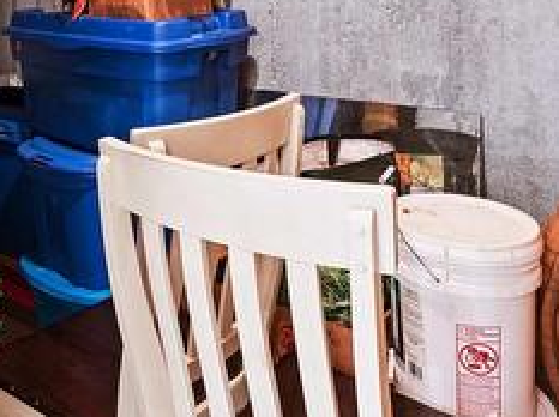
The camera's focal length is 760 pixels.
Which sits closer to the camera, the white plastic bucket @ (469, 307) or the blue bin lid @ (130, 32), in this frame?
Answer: white plastic bucket
